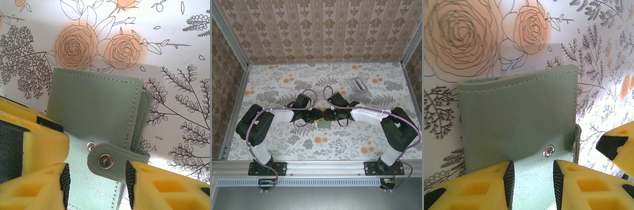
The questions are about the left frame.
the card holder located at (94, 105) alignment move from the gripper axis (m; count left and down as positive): +0.002, -0.021
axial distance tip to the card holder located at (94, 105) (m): 0.038
